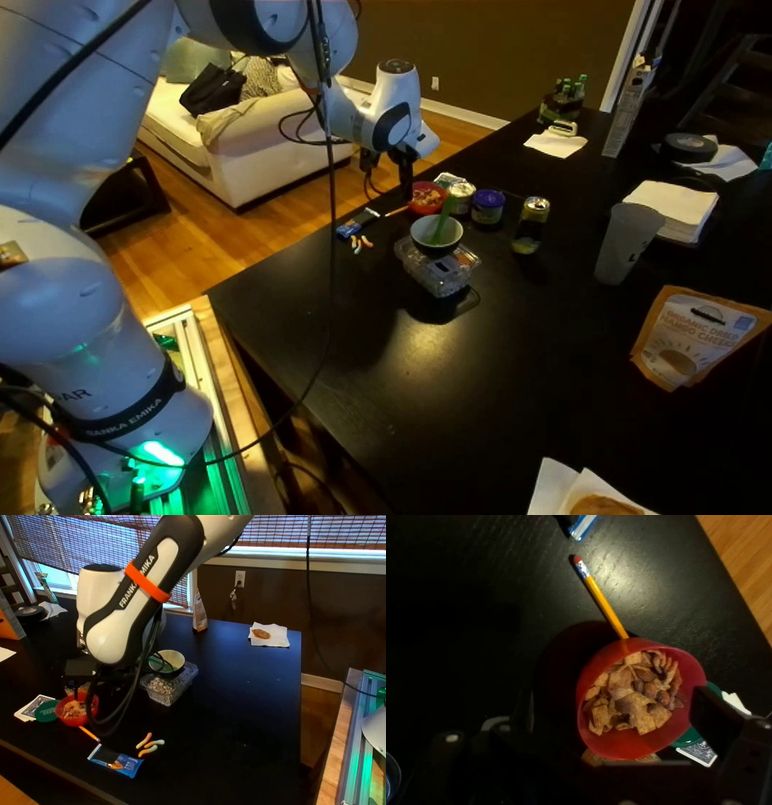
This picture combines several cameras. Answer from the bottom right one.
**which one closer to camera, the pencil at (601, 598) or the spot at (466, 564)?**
The spot at (466, 564), it seems.

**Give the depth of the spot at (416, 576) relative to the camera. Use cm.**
It's roughly 20.3 cm from the lens.

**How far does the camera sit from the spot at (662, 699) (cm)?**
That's 27.8 cm.

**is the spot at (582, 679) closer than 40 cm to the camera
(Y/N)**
Y

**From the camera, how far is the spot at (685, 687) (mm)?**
Approximately 280 mm.

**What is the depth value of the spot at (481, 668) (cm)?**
It's roughly 24.8 cm from the lens.

